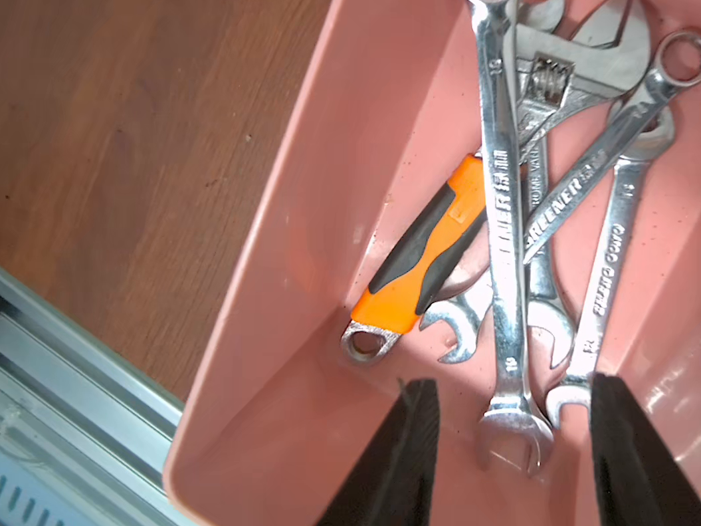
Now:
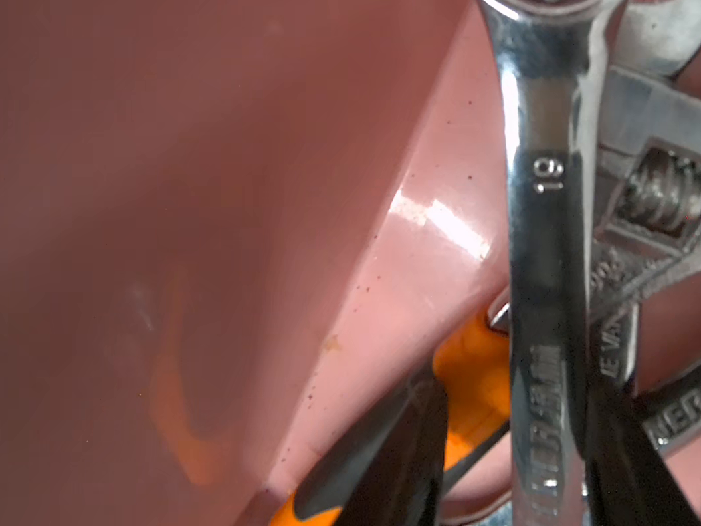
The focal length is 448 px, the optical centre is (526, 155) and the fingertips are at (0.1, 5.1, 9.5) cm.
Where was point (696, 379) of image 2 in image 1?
[574, 173]
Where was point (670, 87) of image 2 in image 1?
[544, 33]
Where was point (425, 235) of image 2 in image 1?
[439, 126]
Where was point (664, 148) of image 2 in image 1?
[544, 58]
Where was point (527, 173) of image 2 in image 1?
[487, 67]
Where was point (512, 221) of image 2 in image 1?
[479, 92]
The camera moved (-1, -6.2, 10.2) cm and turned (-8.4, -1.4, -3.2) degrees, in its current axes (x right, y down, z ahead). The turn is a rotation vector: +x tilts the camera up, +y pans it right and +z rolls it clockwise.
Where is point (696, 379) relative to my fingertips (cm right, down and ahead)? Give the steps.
Same point in image 1: (574, 173)
Lens distortion: small
With the camera's turn undone = (574, 173) rotated by (8.4, 1.4, 3.2) degrees = (586, 110)
Parallax in y = 110 - 379 = -269 px
Pixels from centre = 110 - 155 = -45 px
Depth = (focal length * move down - pixels from centre * move ahead) / parallax = (448 * (-6.2) - (-45) * 10.2) / (-269) = (-2777.6 - (-459)) / (-269) = -2318.6 / (-269) = 8.6 cm
Right of the camera ≈ 3.3 cm
Down from the camera ≈ 4.0 cm
Offset = (right, down, depth) - fingertips = (3.3, 4.0, 8.6) - (0.1, 5.1, 9.5) = (3.2, -1.1, -0.9) cm
Between the fingers? maybe
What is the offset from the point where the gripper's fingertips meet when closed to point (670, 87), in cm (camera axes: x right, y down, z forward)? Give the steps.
Same point in image 1: (544, 33)
Lens distortion: small, but non-square pixels can throw off triangulation
Depth ≈ 7.9 cm
Right of the camera = (x - centre x) * depth / focal length = (670 - 526) * 7.9 / 448 = 2.5 cm
Down from the camera = (y - centre y) * depth / focal length = (87 - 155) * 7.9 / 448 = -1.2 cm
Offset = (right, down, depth) - fingertips = (2.5, -1.2, 7.9) - (0.1, 5.1, 9.5) = (2.4, -6.3, -1.6) cm
Between the fingers? no
